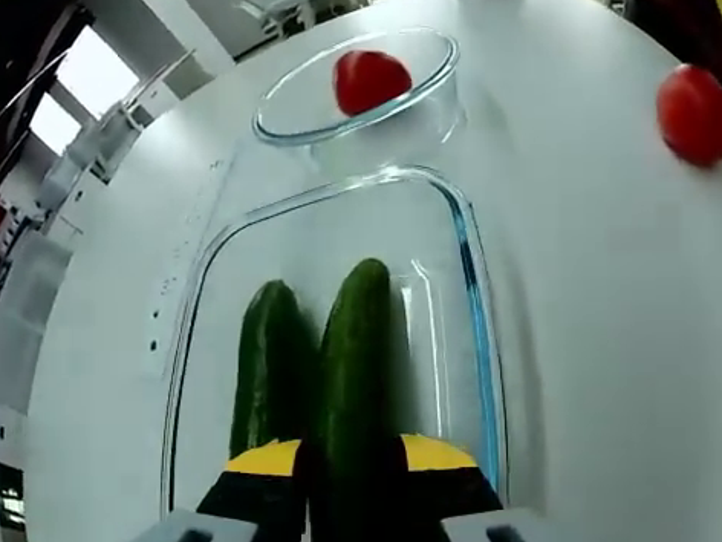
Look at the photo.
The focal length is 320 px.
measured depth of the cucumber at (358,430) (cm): 10.1
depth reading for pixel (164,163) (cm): 48.7
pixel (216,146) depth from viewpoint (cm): 40.1
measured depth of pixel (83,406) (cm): 26.5
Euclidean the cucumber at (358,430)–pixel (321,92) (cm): 28.3
